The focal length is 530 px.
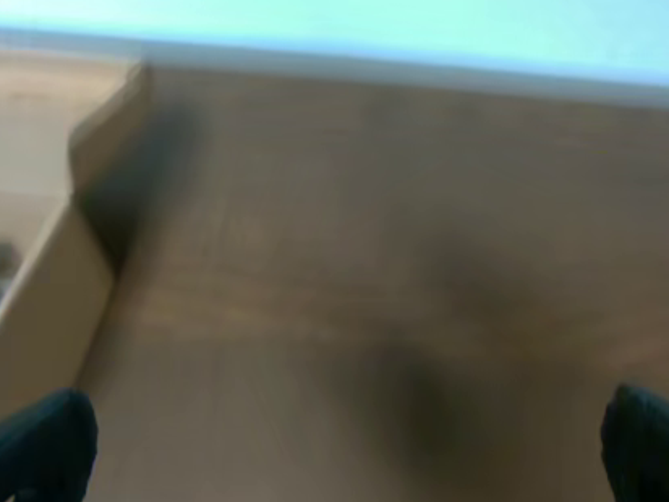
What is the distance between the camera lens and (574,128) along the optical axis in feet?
1.720

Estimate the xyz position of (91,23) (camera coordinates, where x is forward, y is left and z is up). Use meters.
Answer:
(0.577, 0.270, 0.253)

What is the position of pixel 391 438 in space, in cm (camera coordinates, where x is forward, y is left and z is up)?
(34.1, -3.7, -12.0)

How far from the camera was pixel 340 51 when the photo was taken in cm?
57.8

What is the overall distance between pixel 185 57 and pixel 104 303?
0.308m

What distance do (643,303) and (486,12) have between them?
0.325 m

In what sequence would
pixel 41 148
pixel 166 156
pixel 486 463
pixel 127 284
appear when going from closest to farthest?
pixel 486 463 < pixel 41 148 < pixel 127 284 < pixel 166 156

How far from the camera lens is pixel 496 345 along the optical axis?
381 millimetres

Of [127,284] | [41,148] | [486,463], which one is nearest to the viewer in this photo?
[486,463]

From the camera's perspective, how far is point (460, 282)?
1.351 feet

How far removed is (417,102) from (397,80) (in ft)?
0.133

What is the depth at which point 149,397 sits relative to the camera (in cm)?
35.0

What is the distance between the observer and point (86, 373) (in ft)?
1.177

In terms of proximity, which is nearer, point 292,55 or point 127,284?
point 127,284

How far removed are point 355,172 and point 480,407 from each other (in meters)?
0.229

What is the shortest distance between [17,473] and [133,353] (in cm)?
30.9

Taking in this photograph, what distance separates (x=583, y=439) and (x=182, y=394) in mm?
266

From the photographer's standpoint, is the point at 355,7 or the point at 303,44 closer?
the point at 355,7

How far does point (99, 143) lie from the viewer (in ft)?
1.137

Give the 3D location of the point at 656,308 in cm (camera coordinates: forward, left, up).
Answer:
(40.3, -25.1, -4.5)

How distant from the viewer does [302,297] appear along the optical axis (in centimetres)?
39.9

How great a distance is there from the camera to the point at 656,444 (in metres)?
0.079

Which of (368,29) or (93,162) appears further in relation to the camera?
(368,29)
